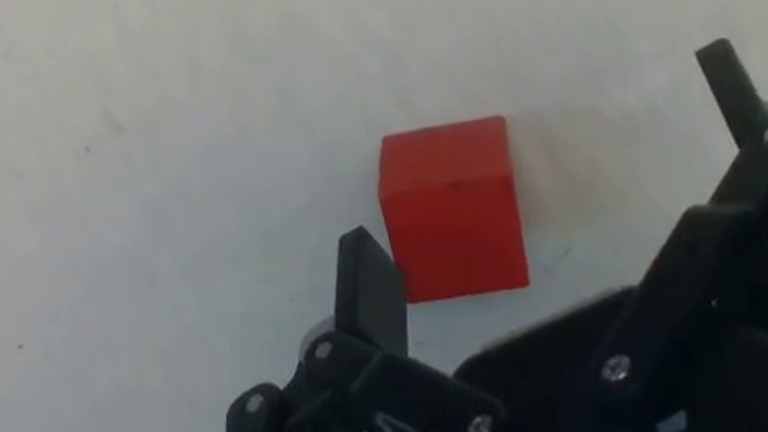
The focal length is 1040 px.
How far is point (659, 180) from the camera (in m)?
0.422
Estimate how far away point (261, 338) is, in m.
0.469
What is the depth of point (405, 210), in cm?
37.5
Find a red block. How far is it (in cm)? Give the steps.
Pixel: (450, 206)
Edge pixels: (437, 127), (464, 295)
Span in the image = √((464 - 437)² + (295 - 127)²) = 170 px
Physical span ≈ 6.7 cm
Depth = focal length × physical span / span in the image = 1040 × 6.7 / 170 = 41.0 cm
